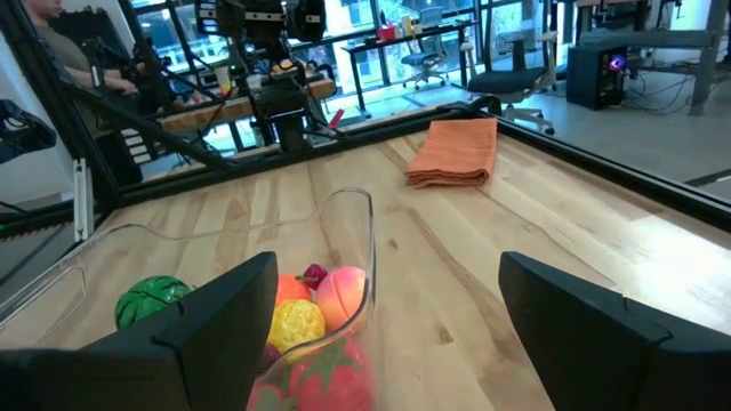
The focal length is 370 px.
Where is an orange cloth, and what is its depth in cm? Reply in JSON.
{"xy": [452, 161], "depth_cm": 56.4}
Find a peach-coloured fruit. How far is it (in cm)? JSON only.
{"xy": [340, 287], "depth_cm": 29.7}
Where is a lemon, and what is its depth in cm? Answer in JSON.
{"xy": [298, 320], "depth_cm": 26.9}
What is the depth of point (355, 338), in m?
0.248
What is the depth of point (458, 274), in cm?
35.2
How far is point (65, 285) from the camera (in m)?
0.477
